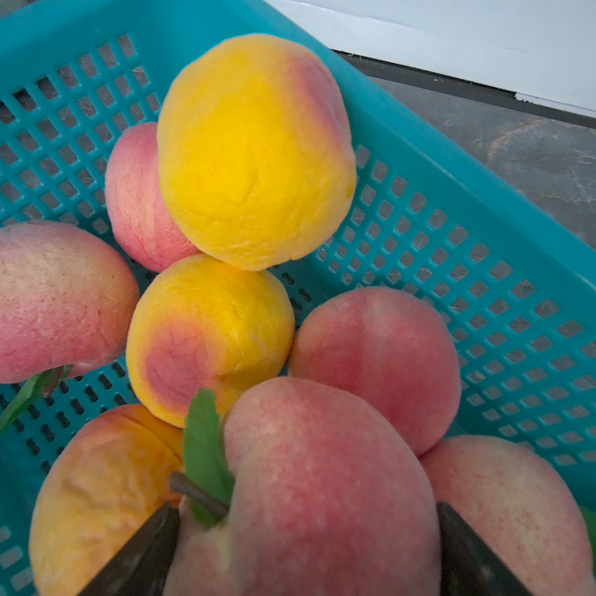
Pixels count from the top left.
The fingertips would draw even with the blushed yellow peach after a forward move of two inches.
Relative to the end effector, the blushed yellow peach falls on the left.
